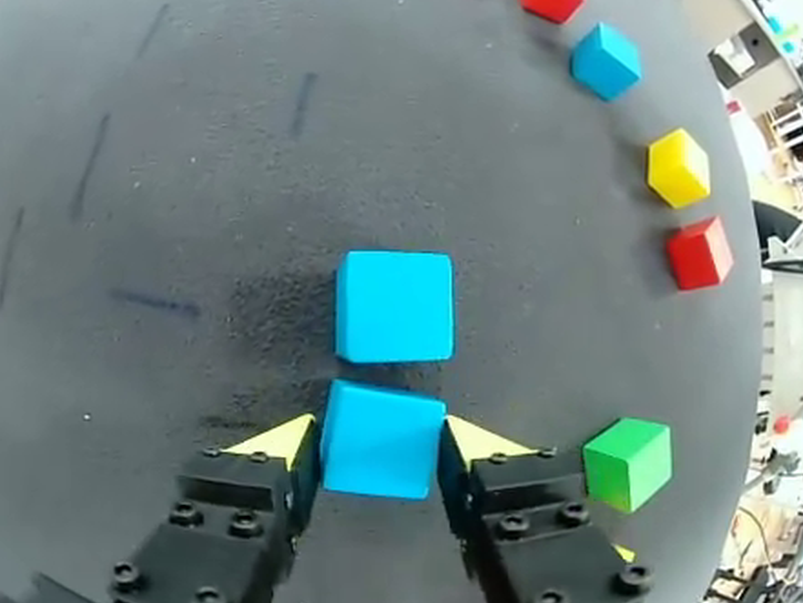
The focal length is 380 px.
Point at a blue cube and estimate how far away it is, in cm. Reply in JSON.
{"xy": [394, 296], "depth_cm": 10.5}
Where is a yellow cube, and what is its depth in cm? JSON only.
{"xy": [678, 163], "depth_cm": 15.3}
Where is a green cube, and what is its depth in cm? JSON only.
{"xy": [629, 458], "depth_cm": 11.6}
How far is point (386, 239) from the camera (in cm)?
13.8
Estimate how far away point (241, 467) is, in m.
0.072
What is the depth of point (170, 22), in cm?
13.4
